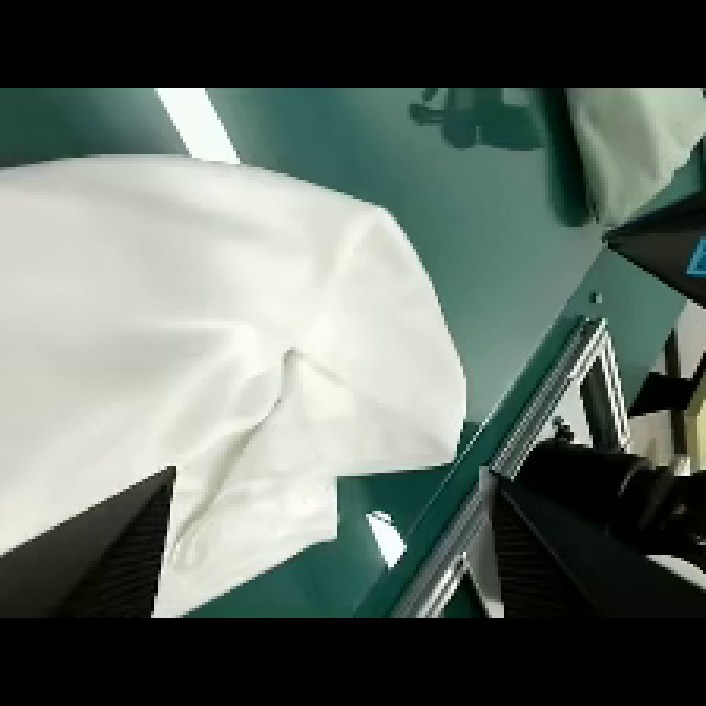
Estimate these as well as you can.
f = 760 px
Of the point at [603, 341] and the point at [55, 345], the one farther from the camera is the point at [603, 341].
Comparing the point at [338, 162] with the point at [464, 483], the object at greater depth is the point at [464, 483].
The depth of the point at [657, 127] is 56.2cm.
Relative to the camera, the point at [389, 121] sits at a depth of 40.1cm.
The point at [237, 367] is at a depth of 34.1cm.
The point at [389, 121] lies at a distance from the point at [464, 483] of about 24.4cm.
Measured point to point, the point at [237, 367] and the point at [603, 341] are 38.4cm apart.
